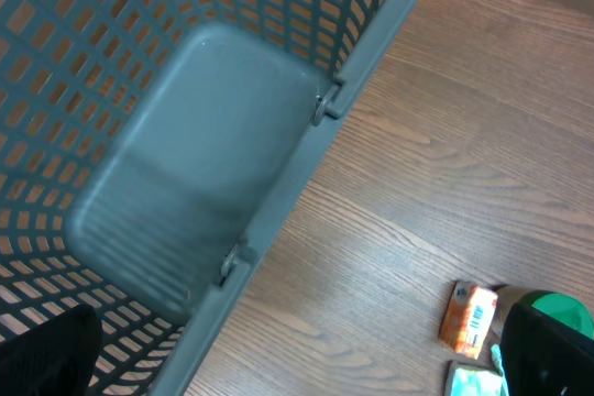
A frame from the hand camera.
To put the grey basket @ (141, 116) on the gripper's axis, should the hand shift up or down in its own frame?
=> Down.
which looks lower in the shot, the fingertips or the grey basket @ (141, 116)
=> The fingertips.
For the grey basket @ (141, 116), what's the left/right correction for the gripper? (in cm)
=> 19.5cm left.
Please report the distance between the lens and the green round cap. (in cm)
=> 34.8cm.
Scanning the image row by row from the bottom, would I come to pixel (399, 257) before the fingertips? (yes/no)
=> No.
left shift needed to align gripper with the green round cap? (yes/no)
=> No.
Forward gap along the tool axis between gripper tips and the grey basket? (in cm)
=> 39.3cm.
